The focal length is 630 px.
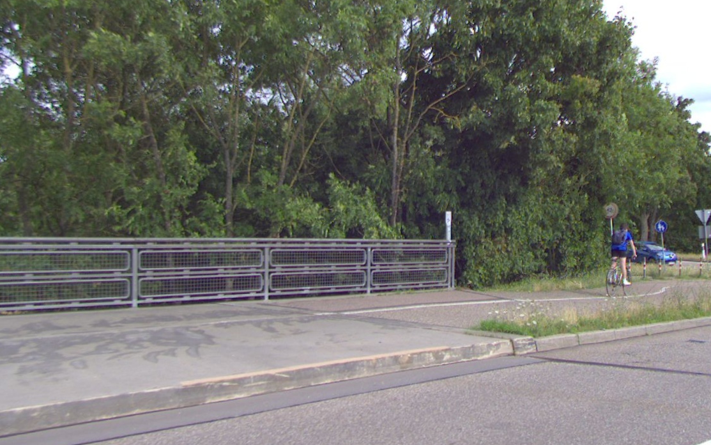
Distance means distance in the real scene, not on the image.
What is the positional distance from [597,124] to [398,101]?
5.74 m

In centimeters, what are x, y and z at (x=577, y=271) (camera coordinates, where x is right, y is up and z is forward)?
(721, -151, 2018)

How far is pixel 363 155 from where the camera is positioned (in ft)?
51.6

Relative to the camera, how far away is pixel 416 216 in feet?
49.0

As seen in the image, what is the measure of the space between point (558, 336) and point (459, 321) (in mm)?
1377

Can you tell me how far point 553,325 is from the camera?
8866mm

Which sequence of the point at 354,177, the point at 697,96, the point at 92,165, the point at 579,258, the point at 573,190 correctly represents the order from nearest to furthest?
the point at 92,165
the point at 354,177
the point at 573,190
the point at 579,258
the point at 697,96

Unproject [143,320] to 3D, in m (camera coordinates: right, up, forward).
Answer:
(-2.74, -1.22, 8.37)

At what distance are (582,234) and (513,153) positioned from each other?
6219 mm

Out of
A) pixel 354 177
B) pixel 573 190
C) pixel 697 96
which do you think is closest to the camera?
pixel 354 177

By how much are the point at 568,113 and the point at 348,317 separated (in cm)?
855

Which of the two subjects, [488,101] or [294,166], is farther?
[294,166]

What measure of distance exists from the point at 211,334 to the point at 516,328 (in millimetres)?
3975

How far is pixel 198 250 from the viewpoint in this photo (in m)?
11.0

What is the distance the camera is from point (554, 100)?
41.3 ft

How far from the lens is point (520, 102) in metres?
12.5

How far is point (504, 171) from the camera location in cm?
1531

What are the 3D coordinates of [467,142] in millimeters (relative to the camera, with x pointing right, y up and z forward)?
(2773, 1906, 15562)

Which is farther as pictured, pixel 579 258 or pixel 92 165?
pixel 579 258

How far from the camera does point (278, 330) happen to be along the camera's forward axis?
7834mm

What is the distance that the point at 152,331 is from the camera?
768cm

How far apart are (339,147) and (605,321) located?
8.48 metres

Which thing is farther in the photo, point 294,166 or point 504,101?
point 294,166
